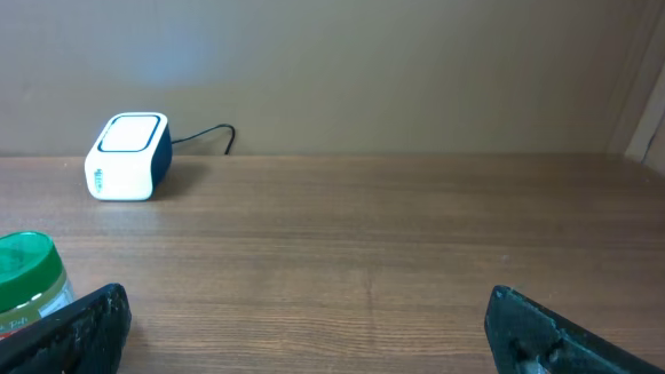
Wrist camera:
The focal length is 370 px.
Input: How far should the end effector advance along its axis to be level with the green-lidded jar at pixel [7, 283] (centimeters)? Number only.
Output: 12.0
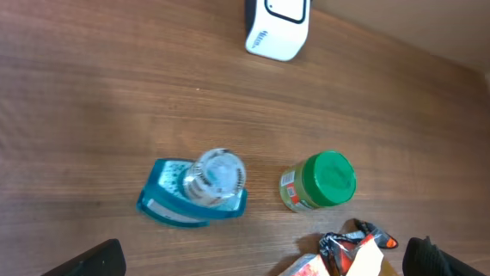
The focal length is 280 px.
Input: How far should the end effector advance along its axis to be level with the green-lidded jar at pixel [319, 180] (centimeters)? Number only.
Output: 20.3
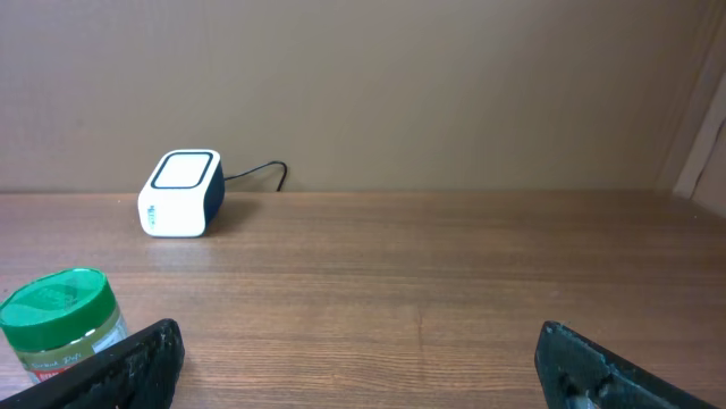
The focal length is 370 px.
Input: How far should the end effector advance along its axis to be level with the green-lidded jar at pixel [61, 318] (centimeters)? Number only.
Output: 12.1
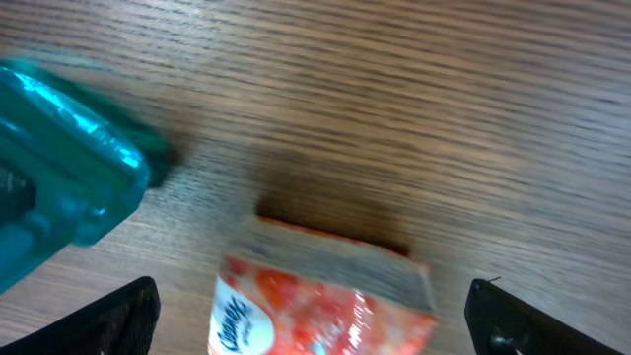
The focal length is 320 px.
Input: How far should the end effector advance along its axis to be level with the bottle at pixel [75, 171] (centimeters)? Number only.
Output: 2.0
